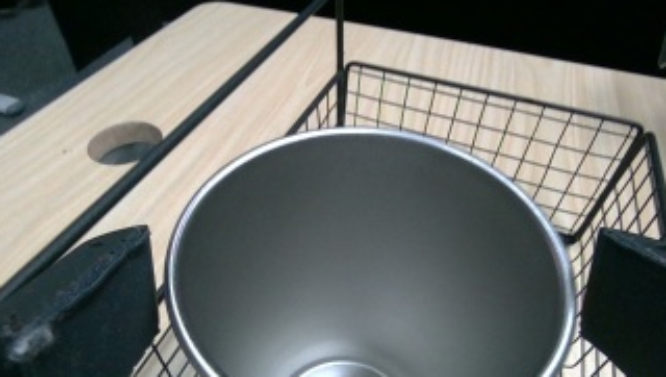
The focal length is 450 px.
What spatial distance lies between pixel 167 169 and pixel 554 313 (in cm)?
25.8

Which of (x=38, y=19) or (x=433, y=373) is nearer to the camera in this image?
(x=433, y=373)

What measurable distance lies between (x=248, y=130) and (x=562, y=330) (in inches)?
10.83

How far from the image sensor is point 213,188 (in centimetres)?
11.0

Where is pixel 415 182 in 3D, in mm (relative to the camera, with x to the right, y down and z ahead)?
(24, -2, 131)

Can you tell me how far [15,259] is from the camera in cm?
23.7

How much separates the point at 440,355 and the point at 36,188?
0.263 meters

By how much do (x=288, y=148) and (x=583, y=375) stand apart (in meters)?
0.170

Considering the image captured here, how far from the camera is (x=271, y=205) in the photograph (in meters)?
0.129

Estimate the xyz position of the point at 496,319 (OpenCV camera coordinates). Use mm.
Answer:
(43, 34, 116)

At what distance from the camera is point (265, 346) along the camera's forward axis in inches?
6.00

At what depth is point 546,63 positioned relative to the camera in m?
0.415

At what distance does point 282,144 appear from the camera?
0.123 meters

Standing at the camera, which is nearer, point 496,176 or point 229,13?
point 496,176

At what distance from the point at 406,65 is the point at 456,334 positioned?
1.022ft

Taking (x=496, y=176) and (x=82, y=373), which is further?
(x=496, y=176)

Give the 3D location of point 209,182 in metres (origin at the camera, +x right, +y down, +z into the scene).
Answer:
(-0.030, -0.001, 0.110)

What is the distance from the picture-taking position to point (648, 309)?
2.99 inches

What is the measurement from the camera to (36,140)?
1.029ft

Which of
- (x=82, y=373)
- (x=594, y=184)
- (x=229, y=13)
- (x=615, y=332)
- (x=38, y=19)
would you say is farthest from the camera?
(x=38, y=19)

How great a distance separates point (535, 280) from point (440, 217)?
3.6 centimetres

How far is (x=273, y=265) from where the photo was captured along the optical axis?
0.467 feet

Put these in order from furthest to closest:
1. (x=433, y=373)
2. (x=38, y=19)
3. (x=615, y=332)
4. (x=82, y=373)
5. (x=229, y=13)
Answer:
(x=38, y=19), (x=229, y=13), (x=433, y=373), (x=615, y=332), (x=82, y=373)
